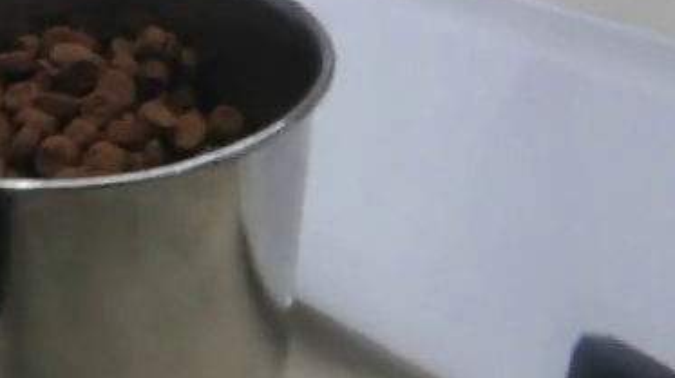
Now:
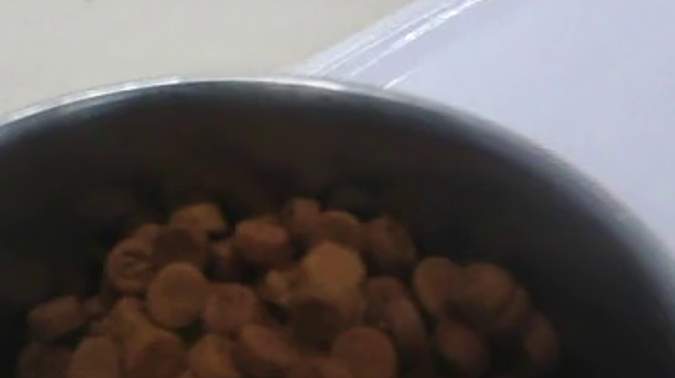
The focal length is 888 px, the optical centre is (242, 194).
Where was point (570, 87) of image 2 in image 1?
hidden
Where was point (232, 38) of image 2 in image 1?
out of view
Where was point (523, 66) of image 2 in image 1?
hidden
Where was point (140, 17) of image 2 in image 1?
out of view
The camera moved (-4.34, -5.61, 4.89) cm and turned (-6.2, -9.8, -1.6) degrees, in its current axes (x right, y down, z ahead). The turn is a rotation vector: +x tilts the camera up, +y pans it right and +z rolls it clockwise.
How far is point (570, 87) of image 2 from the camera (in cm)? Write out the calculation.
In image 1: hidden, so can't triangulate
Depth ≈ 26.0 cm
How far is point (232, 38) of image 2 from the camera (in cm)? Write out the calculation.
In image 1: out of view, so can't triangulate
Depth ≈ 29.4 cm
